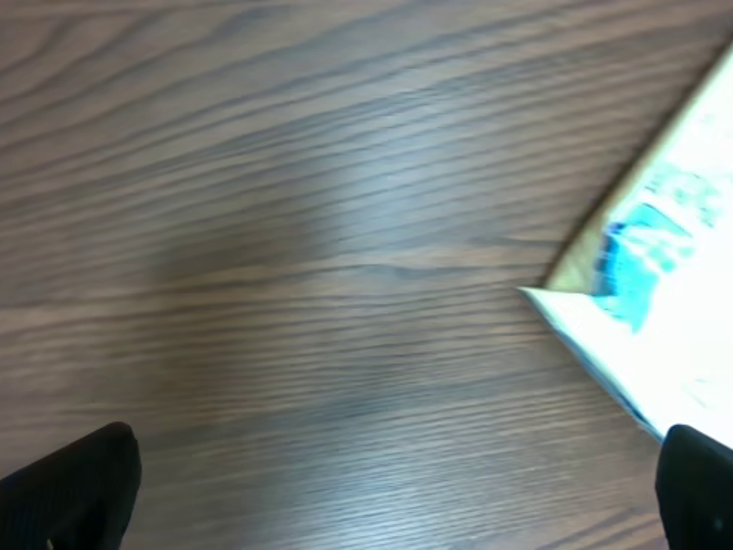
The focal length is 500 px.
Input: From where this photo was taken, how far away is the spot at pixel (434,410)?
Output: 0.258 meters
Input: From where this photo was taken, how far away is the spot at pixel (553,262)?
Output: 0.256 meters
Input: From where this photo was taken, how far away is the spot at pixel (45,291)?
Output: 0.234 meters
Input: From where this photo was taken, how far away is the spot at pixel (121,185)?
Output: 0.233 meters
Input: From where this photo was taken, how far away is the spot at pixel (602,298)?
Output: 0.225 meters
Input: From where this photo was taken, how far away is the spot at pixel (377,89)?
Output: 0.239 meters
